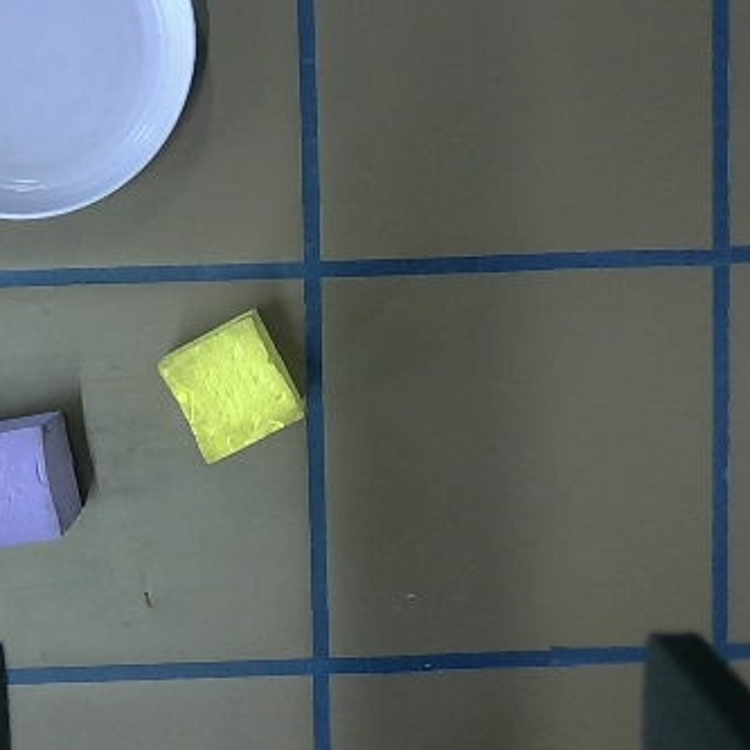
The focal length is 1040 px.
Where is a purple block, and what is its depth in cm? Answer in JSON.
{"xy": [7, 485], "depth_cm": 55.9}
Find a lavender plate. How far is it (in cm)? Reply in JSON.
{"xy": [16, 39], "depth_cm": 60.4}
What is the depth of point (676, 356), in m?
0.618
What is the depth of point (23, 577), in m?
0.623
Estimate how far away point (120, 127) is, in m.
0.603
